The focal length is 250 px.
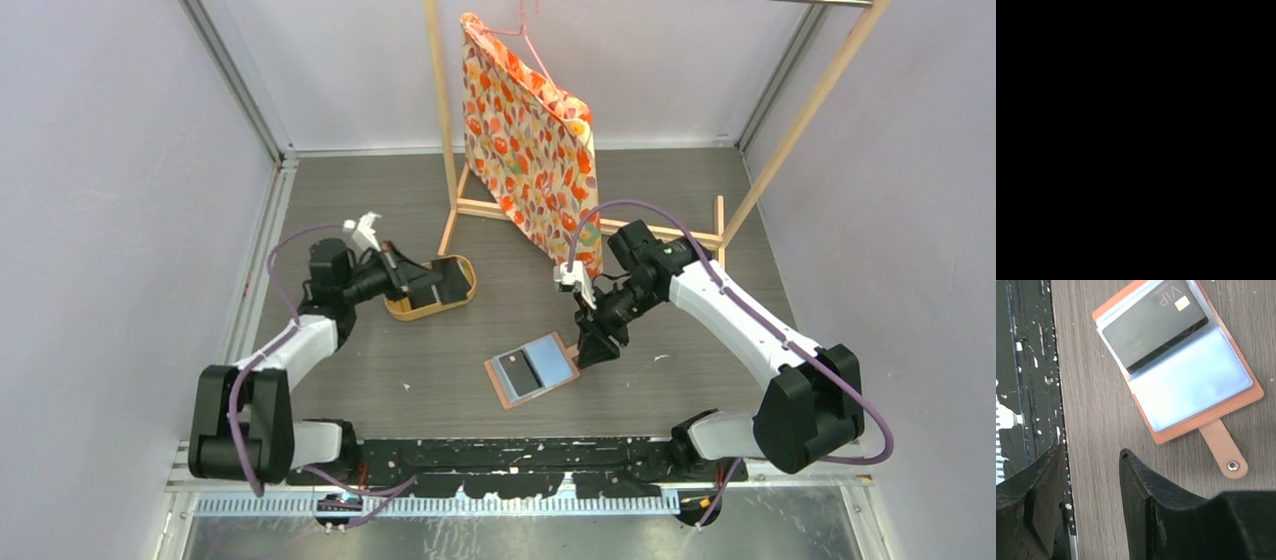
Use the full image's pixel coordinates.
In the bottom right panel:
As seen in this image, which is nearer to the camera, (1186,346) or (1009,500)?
(1009,500)

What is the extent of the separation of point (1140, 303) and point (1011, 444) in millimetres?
238

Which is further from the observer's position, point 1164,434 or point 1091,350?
point 1091,350

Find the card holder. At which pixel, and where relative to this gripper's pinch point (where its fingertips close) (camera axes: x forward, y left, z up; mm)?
[1196, 387], offset (99, -81, 50)

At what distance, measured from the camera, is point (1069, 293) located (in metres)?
0.282

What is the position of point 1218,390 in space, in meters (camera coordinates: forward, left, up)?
(0.241, -0.072, 0.026)

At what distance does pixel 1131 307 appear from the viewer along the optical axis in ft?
0.792

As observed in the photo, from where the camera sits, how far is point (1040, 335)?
0.976 ft

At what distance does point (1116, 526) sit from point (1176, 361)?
0.194 metres

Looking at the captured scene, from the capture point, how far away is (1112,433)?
0.931ft

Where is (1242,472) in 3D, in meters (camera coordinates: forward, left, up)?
(0.232, -0.089, -0.046)

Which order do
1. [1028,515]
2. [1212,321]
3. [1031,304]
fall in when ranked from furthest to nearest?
[1031,304] → [1212,321] → [1028,515]

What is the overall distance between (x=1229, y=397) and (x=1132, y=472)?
0.164 meters

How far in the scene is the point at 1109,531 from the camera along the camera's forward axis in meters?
0.297

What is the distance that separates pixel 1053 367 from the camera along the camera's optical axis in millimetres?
297

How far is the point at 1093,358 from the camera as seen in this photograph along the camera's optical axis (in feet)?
0.924

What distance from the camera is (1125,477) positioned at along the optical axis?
11.6 cm

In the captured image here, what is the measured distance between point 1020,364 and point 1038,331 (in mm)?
49
